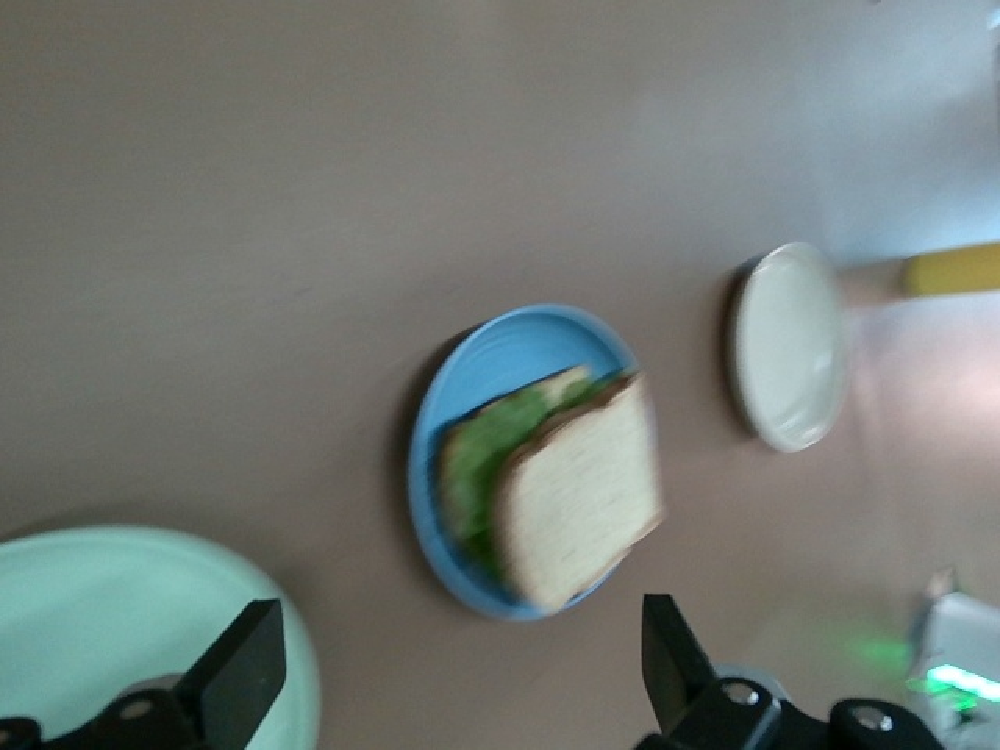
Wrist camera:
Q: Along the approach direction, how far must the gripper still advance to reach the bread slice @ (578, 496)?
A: Roughly 22.0 centimeters.
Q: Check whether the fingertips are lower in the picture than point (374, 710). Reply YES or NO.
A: NO.
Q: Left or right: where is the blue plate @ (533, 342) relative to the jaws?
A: Right.
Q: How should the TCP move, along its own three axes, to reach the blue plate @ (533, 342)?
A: Right: 2.9 centimeters, then up: 6.7 centimeters, then forward: 25.0 centimeters.
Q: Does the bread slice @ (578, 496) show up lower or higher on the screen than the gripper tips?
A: Higher.
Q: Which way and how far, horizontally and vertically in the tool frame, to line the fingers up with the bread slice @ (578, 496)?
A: Right: 5.7 centimeters, then down: 3.0 centimeters.
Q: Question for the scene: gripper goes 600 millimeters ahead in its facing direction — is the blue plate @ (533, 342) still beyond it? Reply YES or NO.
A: NO.
